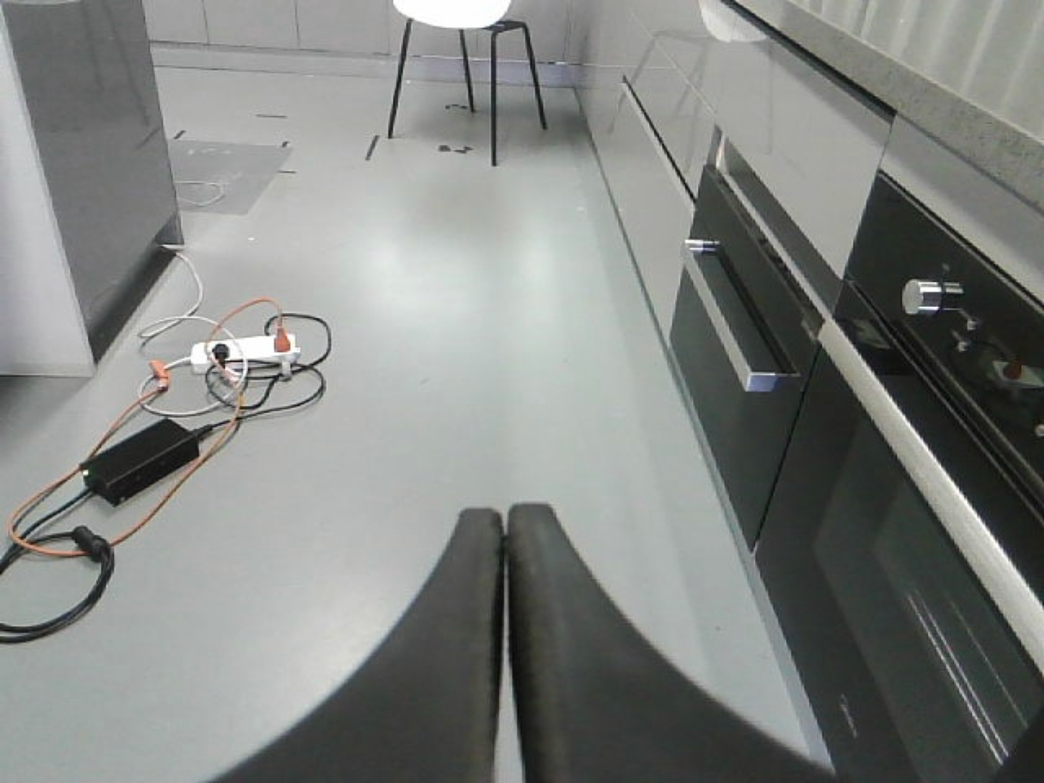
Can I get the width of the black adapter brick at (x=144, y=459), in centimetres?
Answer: It measures about 9.5 centimetres.
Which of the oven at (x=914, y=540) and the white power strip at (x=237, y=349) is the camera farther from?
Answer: The white power strip is the farther one.
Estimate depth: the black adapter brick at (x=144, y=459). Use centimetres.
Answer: Approximately 139.7 centimetres.
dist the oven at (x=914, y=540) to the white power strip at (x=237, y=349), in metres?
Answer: Just about 1.360 metres.
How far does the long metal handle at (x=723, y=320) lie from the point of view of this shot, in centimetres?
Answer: Close to 123.9 centimetres.
